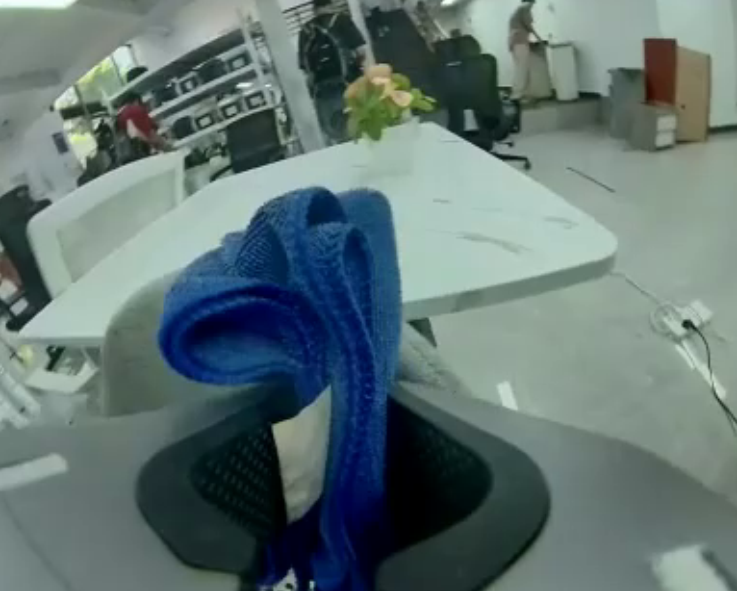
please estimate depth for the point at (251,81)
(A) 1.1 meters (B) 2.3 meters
(B)

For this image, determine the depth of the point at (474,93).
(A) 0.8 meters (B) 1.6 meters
(B)

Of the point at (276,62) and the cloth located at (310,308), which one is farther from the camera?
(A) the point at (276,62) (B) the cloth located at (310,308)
(A)

